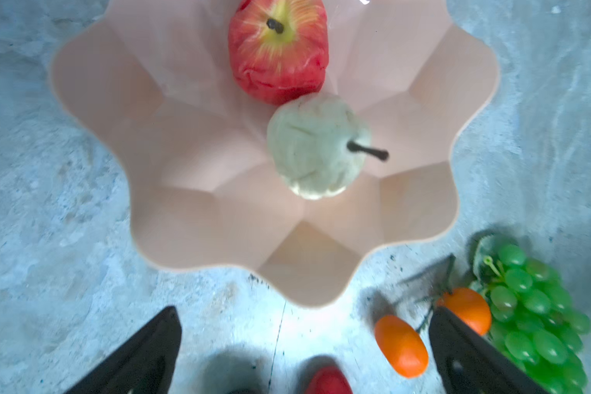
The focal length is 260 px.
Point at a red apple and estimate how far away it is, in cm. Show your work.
Location: (278, 41)
Endpoints: (228, 43), (327, 38)
Apparent size = √((327 − 228)² + (43 − 38)²) = 99 px
Physical size ≈ 5.7 cm
Depth = focal length × physical size ÷ apparent size = 260 × 5.7 ÷ 99 = 15.0 cm
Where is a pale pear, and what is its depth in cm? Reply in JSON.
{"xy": [318, 147], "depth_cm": 13.7}
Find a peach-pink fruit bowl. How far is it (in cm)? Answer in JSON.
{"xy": [99, 91], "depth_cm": 14.3}
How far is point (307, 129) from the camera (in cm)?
14.3
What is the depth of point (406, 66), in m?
0.198
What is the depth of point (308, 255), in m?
0.174
